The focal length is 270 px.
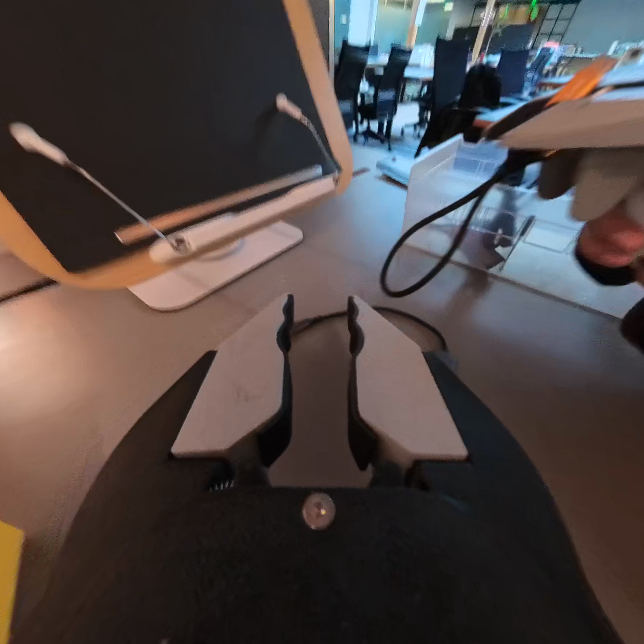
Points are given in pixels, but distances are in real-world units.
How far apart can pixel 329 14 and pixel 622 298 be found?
3.074 ft

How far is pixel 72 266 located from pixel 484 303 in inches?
14.28

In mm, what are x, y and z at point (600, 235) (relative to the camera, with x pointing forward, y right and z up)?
(175, 181, 56)

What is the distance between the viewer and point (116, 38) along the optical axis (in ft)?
0.587

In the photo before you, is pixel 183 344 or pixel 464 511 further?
pixel 183 344

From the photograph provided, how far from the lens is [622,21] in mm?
4159

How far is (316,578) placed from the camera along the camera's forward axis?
4.2cm

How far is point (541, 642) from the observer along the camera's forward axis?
0.037 m

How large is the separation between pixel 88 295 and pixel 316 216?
0.320 m

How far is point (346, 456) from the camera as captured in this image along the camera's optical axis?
184mm

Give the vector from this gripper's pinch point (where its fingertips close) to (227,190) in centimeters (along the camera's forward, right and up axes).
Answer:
(7.9, -8.0, 9.8)

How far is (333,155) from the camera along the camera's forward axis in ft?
1.058

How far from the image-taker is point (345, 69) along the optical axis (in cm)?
216.3

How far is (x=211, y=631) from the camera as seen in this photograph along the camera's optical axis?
3.8cm

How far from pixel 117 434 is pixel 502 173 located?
11.68 inches

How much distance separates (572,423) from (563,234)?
0.188 meters

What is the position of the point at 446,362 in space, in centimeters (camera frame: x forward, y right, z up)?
(24.2, 11.1, -3.6)

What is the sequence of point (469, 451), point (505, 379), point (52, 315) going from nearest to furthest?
point (469, 451)
point (505, 379)
point (52, 315)

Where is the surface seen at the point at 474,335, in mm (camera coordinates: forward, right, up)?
(268, 151, -13)

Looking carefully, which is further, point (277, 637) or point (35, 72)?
point (35, 72)

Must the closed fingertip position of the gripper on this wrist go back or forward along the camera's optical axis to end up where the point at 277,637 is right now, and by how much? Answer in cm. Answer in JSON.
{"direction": "back", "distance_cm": 11.5}

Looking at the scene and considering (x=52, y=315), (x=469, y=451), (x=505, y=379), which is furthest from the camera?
(x=52, y=315)

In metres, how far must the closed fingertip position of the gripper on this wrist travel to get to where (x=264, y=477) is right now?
0.107

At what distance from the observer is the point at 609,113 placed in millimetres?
115

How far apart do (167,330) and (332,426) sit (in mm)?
179

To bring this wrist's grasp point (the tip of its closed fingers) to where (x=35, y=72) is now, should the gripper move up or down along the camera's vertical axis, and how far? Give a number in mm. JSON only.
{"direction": "up", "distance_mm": 127}

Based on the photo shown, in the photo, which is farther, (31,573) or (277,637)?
(31,573)
